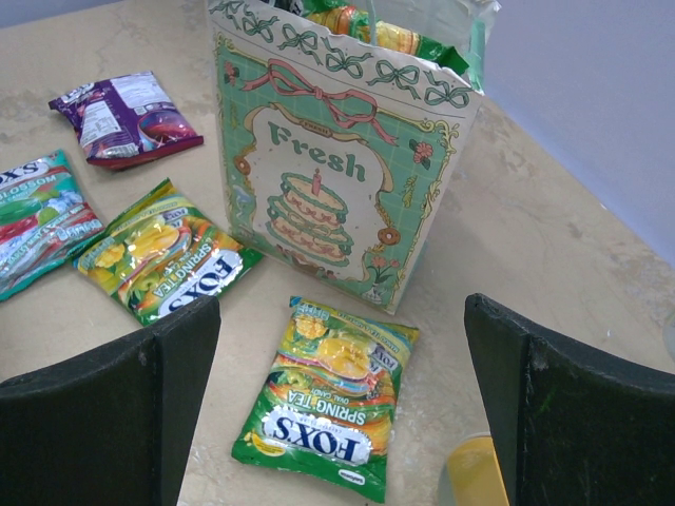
Which sits closer to the camera, the point at [169, 180] or the point at [384, 481], in this frame? -> The closer one is the point at [384, 481].
Which sits closer to the camera, the point at [191, 192] or the point at [247, 155], in this frame? -> The closer one is the point at [247, 155].
Which sits closer to the camera, the point at [537, 283] or the point at [287, 334], in this frame? -> The closer one is the point at [287, 334].
What depth does the camera see the point at [294, 254] at (centimetres)? -> 42.6 cm from the camera.
What distance separates the point at [294, 254] from the point at [169, 180] (centimetres)? -> Roughly 18.0 cm in a straight line.
For the log: distance between the point at [247, 155] and the point at [537, 283] (centimetres)? -> The distance is about 35.6 cm.
